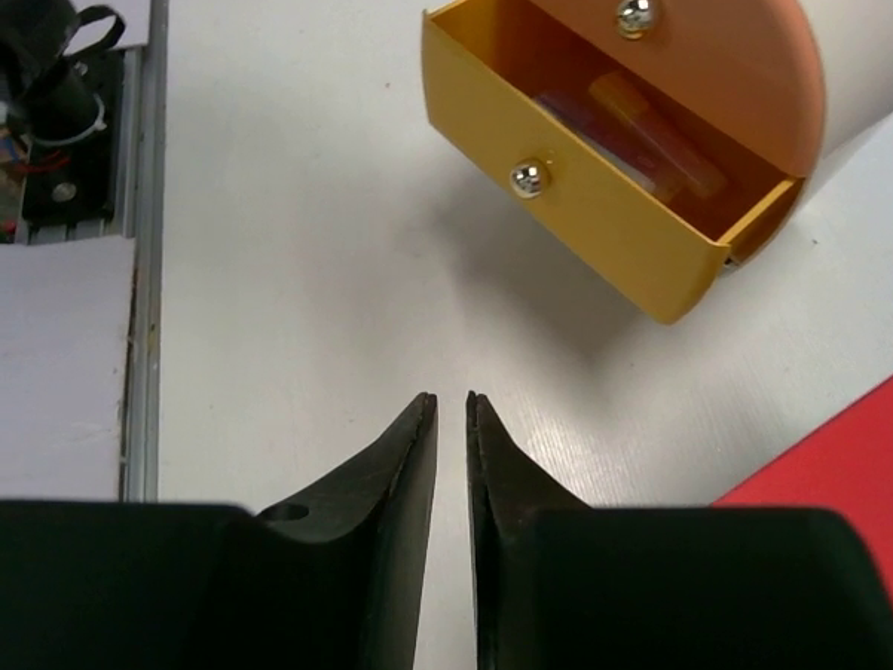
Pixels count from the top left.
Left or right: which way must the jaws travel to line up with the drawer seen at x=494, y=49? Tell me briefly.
Right, that's it.
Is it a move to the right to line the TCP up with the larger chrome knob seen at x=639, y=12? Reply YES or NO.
YES.
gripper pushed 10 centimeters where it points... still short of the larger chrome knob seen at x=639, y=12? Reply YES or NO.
YES.
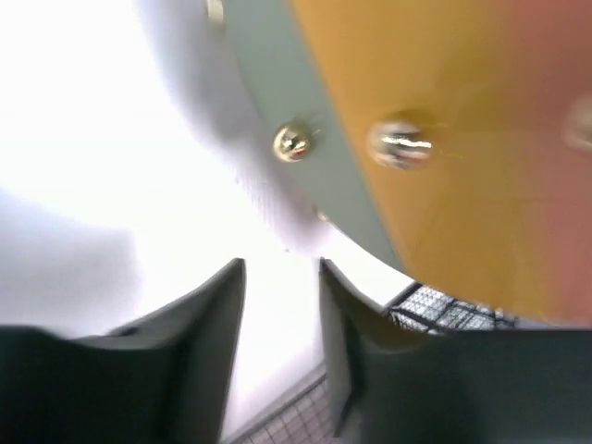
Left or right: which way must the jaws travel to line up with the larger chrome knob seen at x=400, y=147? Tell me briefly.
Right, that's it.
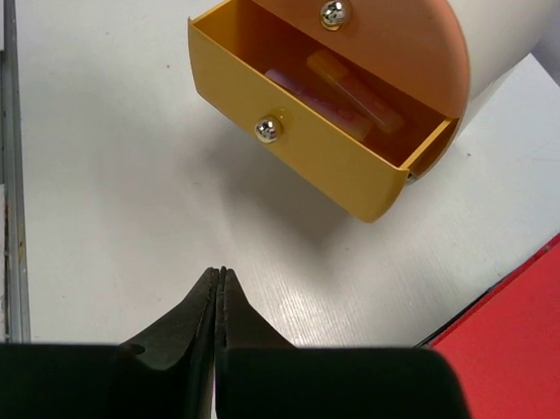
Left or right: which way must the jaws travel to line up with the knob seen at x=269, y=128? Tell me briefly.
Right, that's it.
